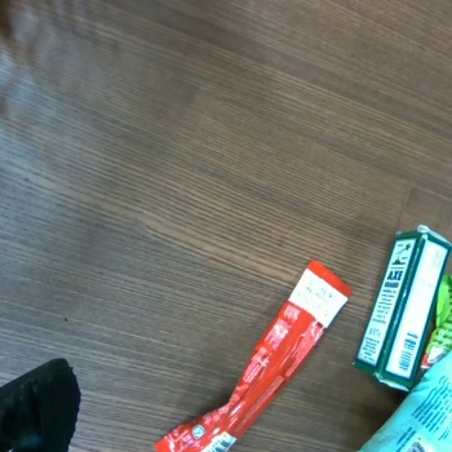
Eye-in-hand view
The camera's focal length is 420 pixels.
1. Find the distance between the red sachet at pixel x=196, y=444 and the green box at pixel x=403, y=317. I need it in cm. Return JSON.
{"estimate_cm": 14.1}
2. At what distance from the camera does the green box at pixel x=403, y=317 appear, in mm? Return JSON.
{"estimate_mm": 252}
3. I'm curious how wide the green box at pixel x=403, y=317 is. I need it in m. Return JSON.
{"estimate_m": 0.036}
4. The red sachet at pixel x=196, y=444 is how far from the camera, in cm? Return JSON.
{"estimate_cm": 23.6}
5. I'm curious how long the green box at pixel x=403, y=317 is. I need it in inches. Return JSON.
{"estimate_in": 3.8}
